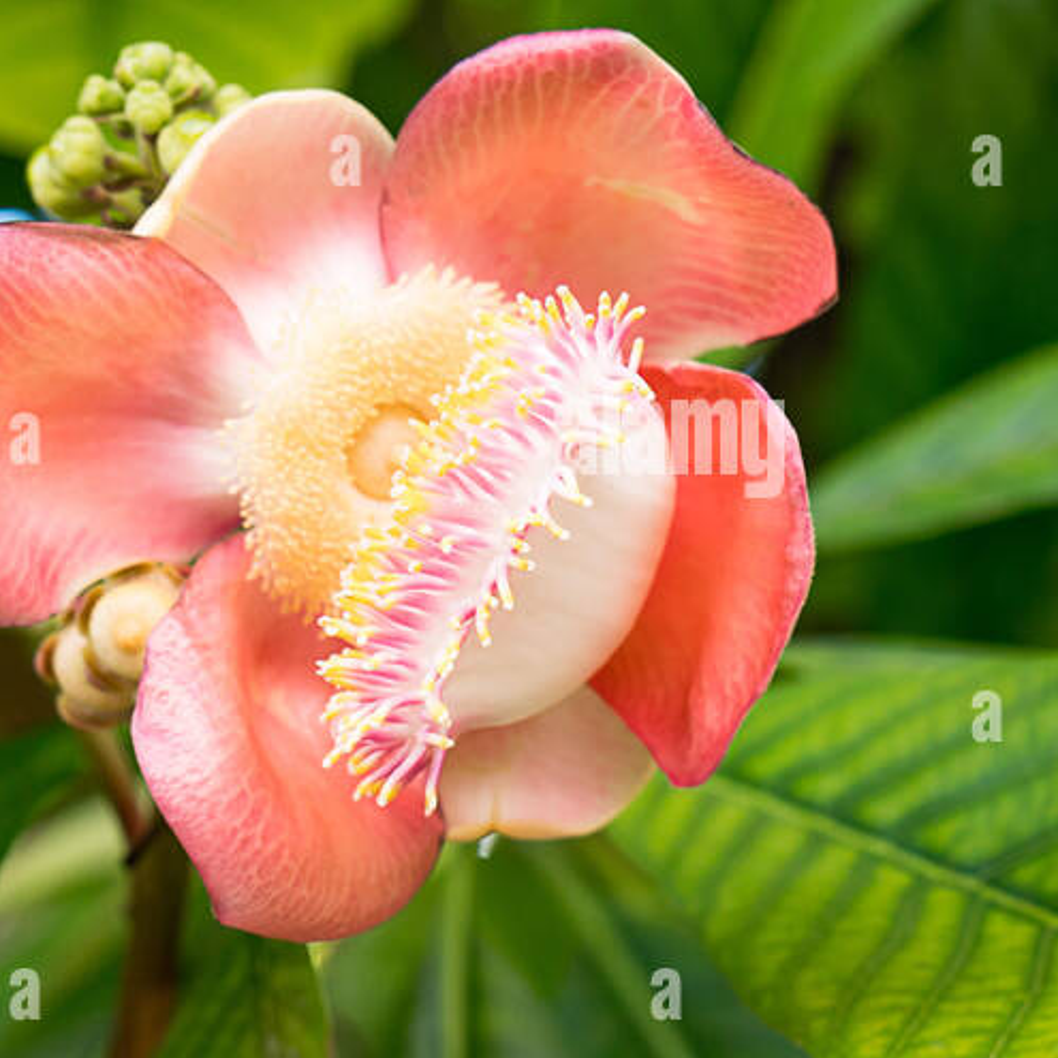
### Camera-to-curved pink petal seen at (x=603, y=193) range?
The distance between the lens and the curved pink petal seen at (x=603, y=193) is 282 mm.

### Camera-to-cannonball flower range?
The distance between the lens and the cannonball flower is 274 mm.

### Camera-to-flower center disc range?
The distance between the lens and the flower center disc is 275 mm.

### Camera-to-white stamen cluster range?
The distance between the lens and the white stamen cluster is 263 mm.

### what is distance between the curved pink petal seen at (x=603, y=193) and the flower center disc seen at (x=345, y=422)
From the curved pink petal seen at (x=603, y=193) to the flower center disc seen at (x=345, y=422) it is 32 mm.

